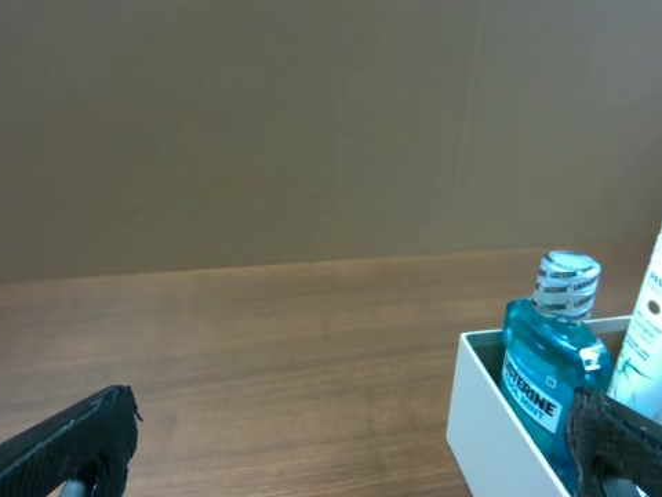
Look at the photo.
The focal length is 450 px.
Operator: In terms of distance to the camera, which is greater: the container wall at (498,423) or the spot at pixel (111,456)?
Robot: The container wall at (498,423) is farther.
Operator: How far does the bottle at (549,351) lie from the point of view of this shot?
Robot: It's roughly 9.9 in from the lens.
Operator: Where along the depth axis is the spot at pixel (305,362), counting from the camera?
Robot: That's 17.5 in.
